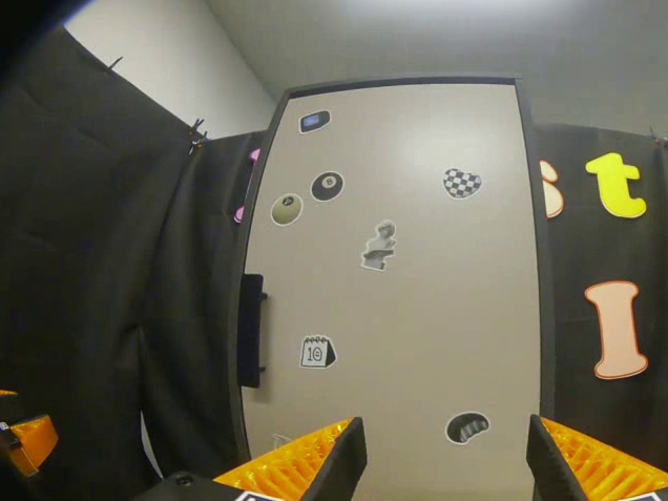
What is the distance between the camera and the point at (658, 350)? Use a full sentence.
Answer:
Looking through the camera, the point at (658, 350) is about 52.9 cm away.
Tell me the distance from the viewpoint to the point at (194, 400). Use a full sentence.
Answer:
Along the camera's viewing axis, the point at (194, 400) is 90.5 cm out.
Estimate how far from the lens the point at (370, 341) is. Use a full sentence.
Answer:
In camera coordinates, the point at (370, 341) has a depth of 35.7 cm.
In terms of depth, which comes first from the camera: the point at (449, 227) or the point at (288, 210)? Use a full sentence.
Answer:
Comparing the point at (449, 227) and the point at (288, 210), the smaller distance from the camera belongs to the point at (449, 227).
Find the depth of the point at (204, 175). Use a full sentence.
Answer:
The photo places the point at (204, 175) at a depth of 126.0 cm.
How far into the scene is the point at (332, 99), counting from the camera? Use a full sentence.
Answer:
The camera is separated from the point at (332, 99) by 49.9 cm.
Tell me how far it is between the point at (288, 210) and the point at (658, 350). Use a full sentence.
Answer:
In the real scene, the point at (288, 210) and the point at (658, 350) are separated by 96.1 cm, point to point.
